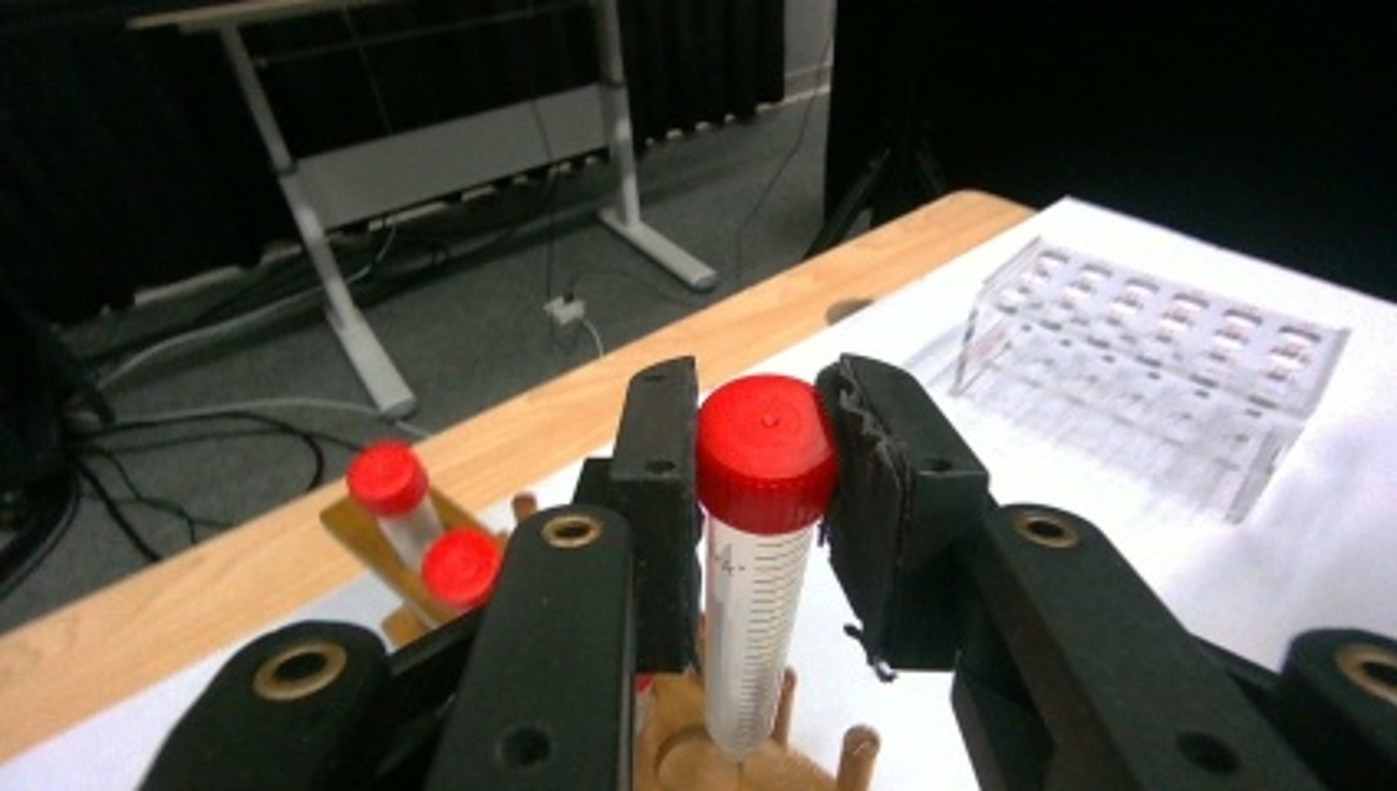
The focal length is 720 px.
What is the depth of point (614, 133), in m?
1.744
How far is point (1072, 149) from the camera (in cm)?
122.4
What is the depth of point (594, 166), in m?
2.330
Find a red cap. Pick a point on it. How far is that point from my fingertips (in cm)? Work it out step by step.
Where the fingertips would meet: pixel (759, 444), depth ~ 11.4 cm
Red cap: pixel (769, 466), depth ~ 8.5 cm
Forward = object depth - fingertip depth = 8.5 - 11.4 = -2.9 cm
Right of the fingertips ~ -0.1 cm
Down from the fingertips ~ 0.1 cm
Total distance = sqrt(forward**2 + right**2 + down**2) = sqrt((-2.9)**2 + (-0.1)**2 + 0.1**2) = 2.9 cm
